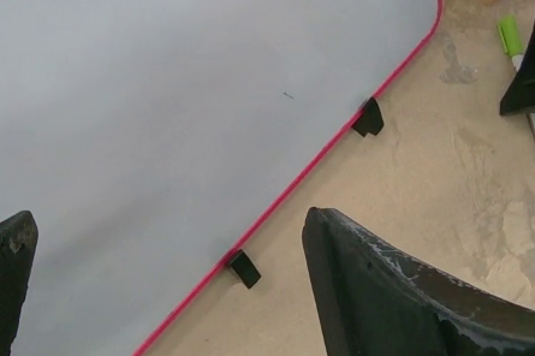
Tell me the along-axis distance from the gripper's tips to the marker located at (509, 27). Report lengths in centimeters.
~30.6 centimeters
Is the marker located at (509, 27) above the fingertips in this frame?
yes
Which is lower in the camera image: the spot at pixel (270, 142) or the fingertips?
the fingertips
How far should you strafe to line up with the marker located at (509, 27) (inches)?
11.2 inches right
